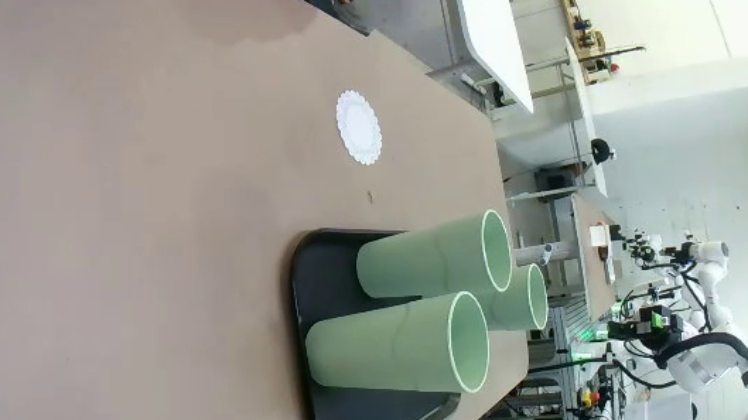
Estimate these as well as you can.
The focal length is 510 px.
Query: Would a 4.5 cm slot accommodate the cup at column 424, row 345 widthwise? Reply YES or NO.
Result: NO
Query: Can u tell how long the cup at column 424, row 345 is
Result: about 17.1 cm
